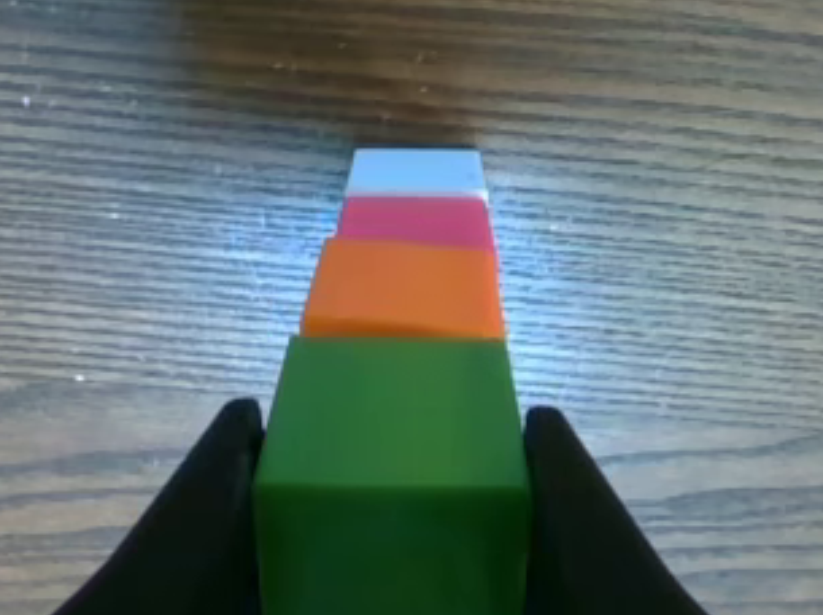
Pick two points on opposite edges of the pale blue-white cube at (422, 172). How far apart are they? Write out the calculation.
Real size: about 2.5 cm
Edge pixels: (352, 171), (481, 174)
Size in pixels = sqrt((481 - 352)^2 + (174 - 171)^2) = 129 px
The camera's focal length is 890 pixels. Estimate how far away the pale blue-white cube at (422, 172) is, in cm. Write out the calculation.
Depth = focal length * real size / size in pixels = 890 * 2.5 / 129 = 17.2 cm
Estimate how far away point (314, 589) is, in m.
0.07
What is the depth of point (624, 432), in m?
0.20
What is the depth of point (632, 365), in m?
0.20
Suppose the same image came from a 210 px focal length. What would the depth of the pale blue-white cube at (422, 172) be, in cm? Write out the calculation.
Depth = focal length * real size / size in pixels = 210 * 2.5 / 129 = 4.1 cm
